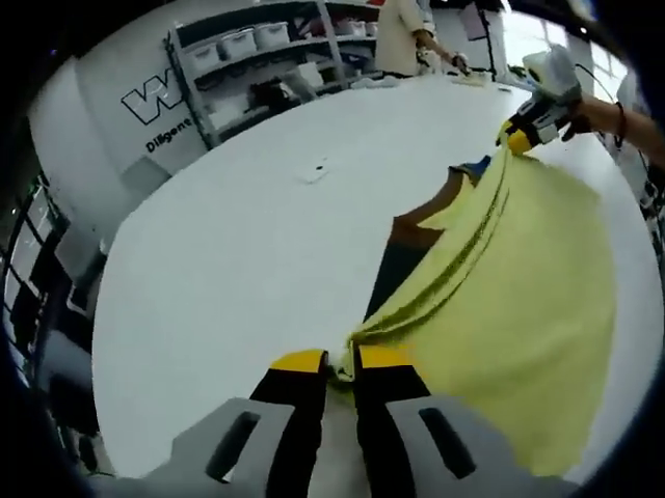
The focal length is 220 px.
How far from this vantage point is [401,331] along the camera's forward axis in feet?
0.390

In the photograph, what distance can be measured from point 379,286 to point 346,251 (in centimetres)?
4.5

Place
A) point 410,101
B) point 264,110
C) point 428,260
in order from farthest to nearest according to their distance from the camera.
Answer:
point 264,110, point 410,101, point 428,260

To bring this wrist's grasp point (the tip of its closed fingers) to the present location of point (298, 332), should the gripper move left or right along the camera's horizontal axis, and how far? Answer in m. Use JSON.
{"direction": "left", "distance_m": 0.024}

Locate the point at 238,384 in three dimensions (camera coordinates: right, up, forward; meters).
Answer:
(-0.068, -0.093, 0.119)

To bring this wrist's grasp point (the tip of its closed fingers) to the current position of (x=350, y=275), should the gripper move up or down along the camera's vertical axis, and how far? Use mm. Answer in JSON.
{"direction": "up", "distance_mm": 31}

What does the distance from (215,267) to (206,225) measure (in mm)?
99

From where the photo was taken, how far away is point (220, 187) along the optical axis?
348mm

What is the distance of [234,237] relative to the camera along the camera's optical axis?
9.09 inches

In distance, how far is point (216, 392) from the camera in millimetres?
115

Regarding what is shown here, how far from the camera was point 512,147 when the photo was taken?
20.7 centimetres

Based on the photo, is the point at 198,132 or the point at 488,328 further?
the point at 198,132

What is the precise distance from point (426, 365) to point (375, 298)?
5.8 centimetres

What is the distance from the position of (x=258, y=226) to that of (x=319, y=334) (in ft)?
0.484

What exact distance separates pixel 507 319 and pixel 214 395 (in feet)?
0.665

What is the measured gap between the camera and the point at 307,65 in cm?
165.5

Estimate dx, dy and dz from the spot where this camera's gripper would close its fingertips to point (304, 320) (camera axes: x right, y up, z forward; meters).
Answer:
(-0.020, 0.001, 0.022)

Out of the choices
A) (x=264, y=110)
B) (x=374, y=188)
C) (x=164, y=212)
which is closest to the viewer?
(x=374, y=188)

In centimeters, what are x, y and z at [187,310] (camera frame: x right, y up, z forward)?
(-14.6, -6.0, 17.2)

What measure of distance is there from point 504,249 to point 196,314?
26.8cm

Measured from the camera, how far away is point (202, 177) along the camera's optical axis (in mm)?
432

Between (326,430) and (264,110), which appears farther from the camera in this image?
(264,110)

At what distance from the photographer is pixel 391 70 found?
102.0cm

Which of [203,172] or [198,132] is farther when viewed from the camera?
[198,132]

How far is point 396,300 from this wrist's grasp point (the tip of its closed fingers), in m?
0.043

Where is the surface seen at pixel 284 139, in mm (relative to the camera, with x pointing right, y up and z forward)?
(-120, 248, 445)

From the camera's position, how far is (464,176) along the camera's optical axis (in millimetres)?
208
